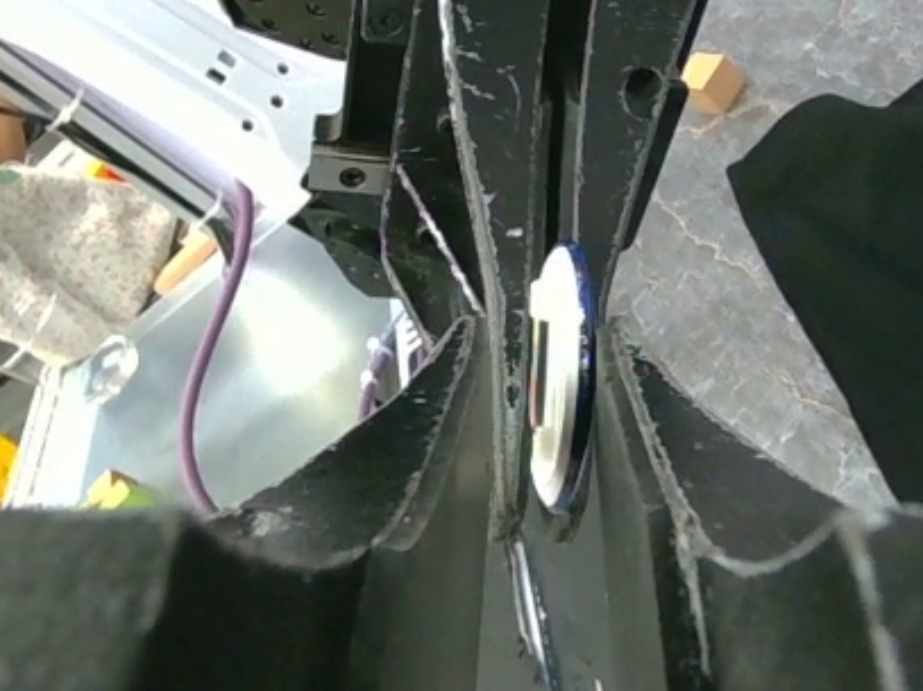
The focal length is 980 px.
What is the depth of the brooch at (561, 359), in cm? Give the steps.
True span ~ 4.5 cm
Endpoints: (561, 243), (561, 513)
Span in the image = 513 - 243 = 270 px
Distance = focal length * true span / span in the image = 980 * 4.5 / 270 = 16.3 cm
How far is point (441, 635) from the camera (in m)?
0.079
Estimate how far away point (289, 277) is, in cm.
77.5
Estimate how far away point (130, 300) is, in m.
0.906
